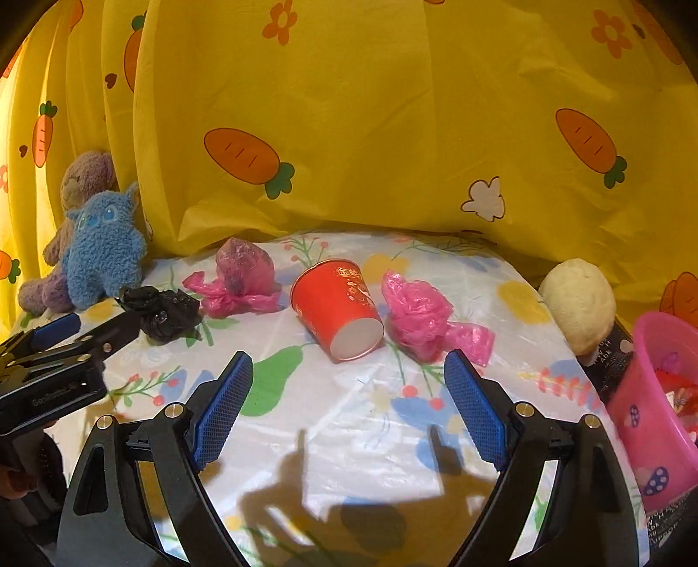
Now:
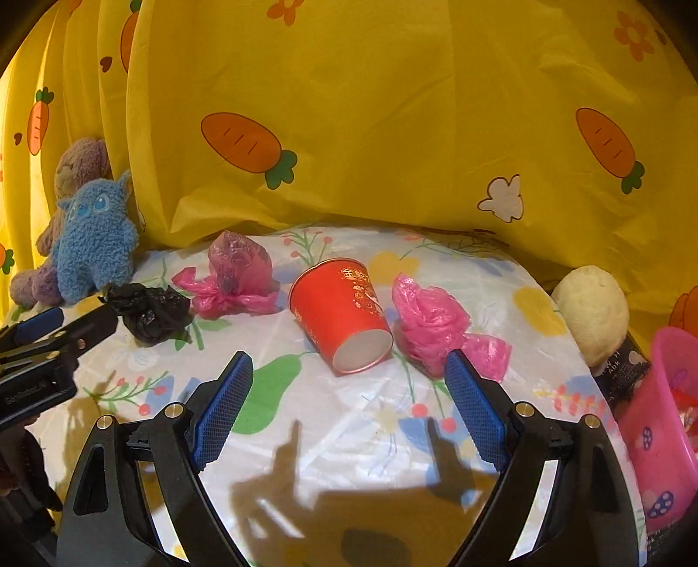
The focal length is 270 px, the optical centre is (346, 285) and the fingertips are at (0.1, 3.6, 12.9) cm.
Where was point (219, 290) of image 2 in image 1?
[226, 291]
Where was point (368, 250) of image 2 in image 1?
[362, 252]
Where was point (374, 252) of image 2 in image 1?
[367, 254]
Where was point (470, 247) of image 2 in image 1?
[457, 247]
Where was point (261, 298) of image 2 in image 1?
[265, 298]
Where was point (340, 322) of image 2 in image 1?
[335, 314]
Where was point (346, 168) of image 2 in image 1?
[339, 178]
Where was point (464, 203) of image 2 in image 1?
[448, 205]
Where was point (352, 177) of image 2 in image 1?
[345, 186]
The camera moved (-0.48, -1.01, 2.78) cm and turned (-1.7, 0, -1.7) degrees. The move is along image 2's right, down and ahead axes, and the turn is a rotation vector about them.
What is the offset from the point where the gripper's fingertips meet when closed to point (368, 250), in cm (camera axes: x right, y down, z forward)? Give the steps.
Match in image 1: (362, 252)
Lens distortion: small
Without the rotation = (362, 252) rotated by (1.7, 0, 1.7) degrees = (363, 244)
Parallax in y = 244 − 250 = -6 px, too small to triangulate
Estimated depth ≈ 34.2 cm
Right of the camera = (x − centre x) × depth ÷ focal length = (368 − 346) × 34.2 ÷ 270 = 2.8 cm
Down from the camera = (y − centre y) × depth ÷ focal length = (250 − 285) × 34.2 ÷ 270 = -4.4 cm
From the fingertips = (right, down, depth) − fingertips = (2.8, -4.4, 34.2) − (0.1, 3.6, 12.9) = (2.7, -8.0, 21.3) cm
Between the fingers? no
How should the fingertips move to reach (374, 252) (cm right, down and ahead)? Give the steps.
Match in image 1: (367, 254)
Lens distortion: small
Without the rotation = (367, 254) rotated by (1.7, 0, 1.7) degrees = (368, 246)
Parallax in x = 368 − 374 = -6 px, too small to triangulate
Estimated depth ≈ 33.8 cm
Right of the camera = (x − centre x) × depth ÷ focal length = (374 − 346) × 33.8 ÷ 270 = 3.5 cm
Down from the camera = (y − centre y) × depth ÷ focal length = (252 − 285) × 33.8 ÷ 270 = -4.1 cm
From the fingertips = (right, down, depth) − fingertips = (3.5, -4.1, 33.8) − (0.1, 3.6, 12.9) = (3.4, -7.7, 20.9) cm
Between the fingers? no
